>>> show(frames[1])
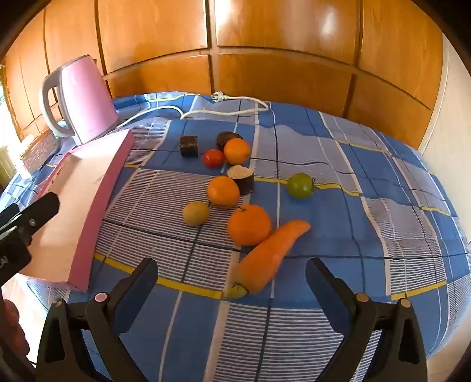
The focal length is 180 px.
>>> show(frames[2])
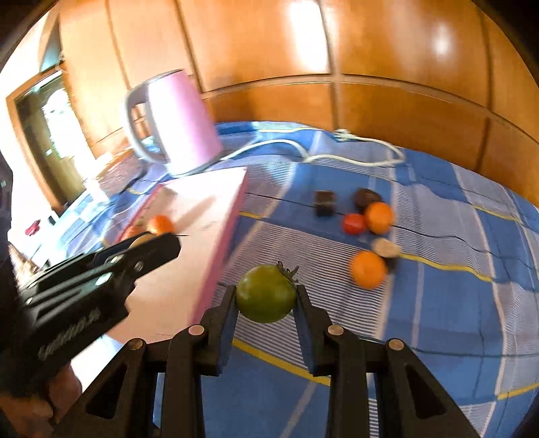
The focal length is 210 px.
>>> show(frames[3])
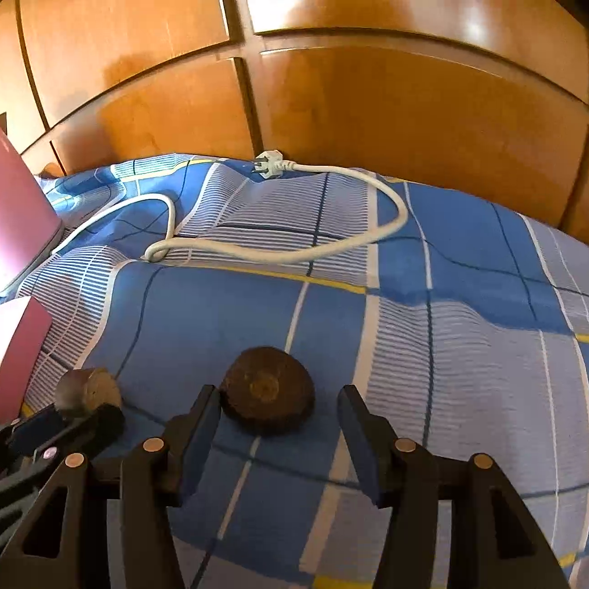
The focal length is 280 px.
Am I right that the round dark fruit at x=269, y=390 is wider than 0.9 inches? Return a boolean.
true
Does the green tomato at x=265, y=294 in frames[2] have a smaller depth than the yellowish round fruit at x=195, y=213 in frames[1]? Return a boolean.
true
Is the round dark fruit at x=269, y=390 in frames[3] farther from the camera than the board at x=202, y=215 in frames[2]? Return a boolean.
false
